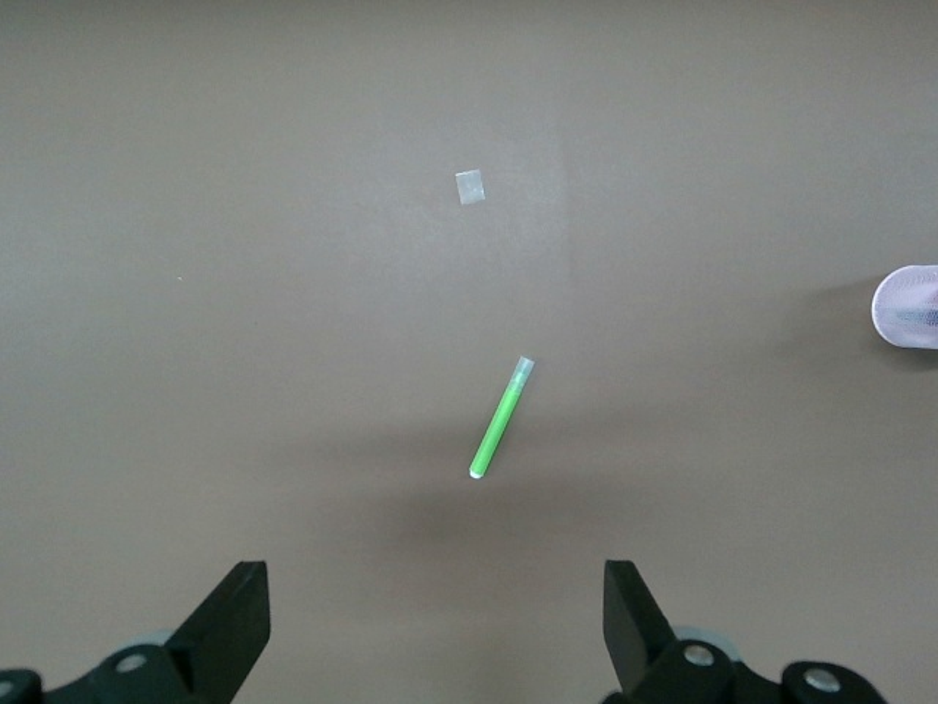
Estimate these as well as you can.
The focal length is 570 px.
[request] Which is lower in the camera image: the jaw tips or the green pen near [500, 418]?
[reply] the jaw tips
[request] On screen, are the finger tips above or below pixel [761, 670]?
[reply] above
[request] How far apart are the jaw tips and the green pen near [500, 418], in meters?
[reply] 0.409 meters
